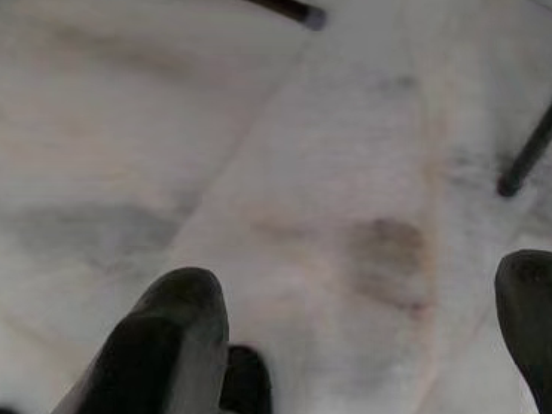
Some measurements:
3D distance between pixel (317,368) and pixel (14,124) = 43.6 cm
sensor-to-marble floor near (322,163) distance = 67.1 cm
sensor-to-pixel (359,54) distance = 69.2 cm
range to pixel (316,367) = 63.3 cm
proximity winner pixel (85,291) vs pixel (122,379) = Pixel (122,379)
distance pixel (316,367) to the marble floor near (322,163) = 22.2 cm
